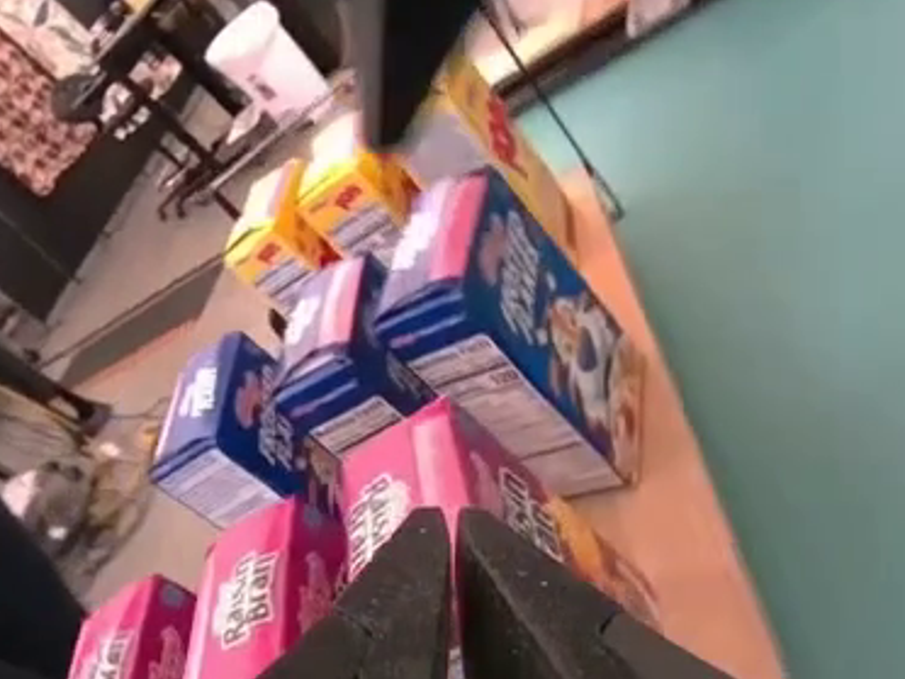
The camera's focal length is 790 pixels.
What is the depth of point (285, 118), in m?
4.25
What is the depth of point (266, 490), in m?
0.34
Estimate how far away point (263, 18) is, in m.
4.04
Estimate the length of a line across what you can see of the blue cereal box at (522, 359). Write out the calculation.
True size ≈ 13.2 cm
Endpoints: (411, 222), (622, 481)
Apparent size = √((622 - 411)² + (481 - 222)²) = 334 px
